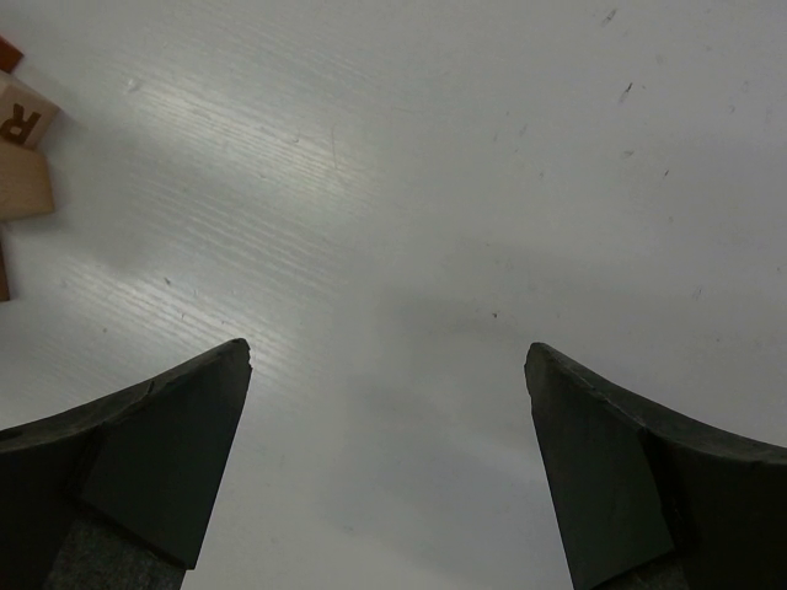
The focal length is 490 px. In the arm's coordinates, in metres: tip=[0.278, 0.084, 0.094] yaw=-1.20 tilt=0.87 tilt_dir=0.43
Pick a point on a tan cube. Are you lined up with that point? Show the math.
Tan cube: pixel (28, 113)
Where the gripper would land if it went straight down: (406, 328)
Offset right in the image: about -0.180 m
Offset up in the image: about 0.103 m
Image right, in the arm's axes = (cos(yaw), sin(yaw)) = (cos(-1.20), sin(-1.20)) = (0.362, -0.932)
Image up, in the arm's axes = (-sin(yaw), cos(yaw)) = (0.932, 0.362)
Move = offset right * image right + offset up * image up = -0.180 * (0.362, -0.932) + 0.103 * (0.932, 0.362) = (0.031, 0.205) m
Goal = tip + move = (0.278, 0.084) + (0.031, 0.205) = (0.309, 0.289) m
Length of the move = sqrt(0.031^2 + 0.205^2) = 0.207 m
Lined up (within 0.02 m)? 0.207 >= 0.02, so no
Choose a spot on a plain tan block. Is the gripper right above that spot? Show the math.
Plain tan block: pixel (26, 187)
Where the gripper would land if it went straight down: (406, 328)
Offset right in the image: about -0.180 m
Offset up in the image: about 0.068 m
Image right, in the arm's axes = (cos(yaw), sin(yaw)) = (cos(-1.20), sin(-1.20)) = (0.362, -0.932)
Image up, in the arm's axes = (-sin(yaw), cos(yaw)) = (0.932, 0.362)
Move = offset right * image right + offset up * image up = -0.180 * (0.362, -0.932) + 0.068 * (0.932, 0.362) = (-0.002, 0.192) m
Goal = tip + move = (0.278, 0.084) + (-0.002, 0.192) = (0.276, 0.276) m
Length of the move = sqrt((-0.002)^2 + 0.192^2) = 0.192 m
Lined up (within 0.02 m)? 0.192 >= 0.02, so no
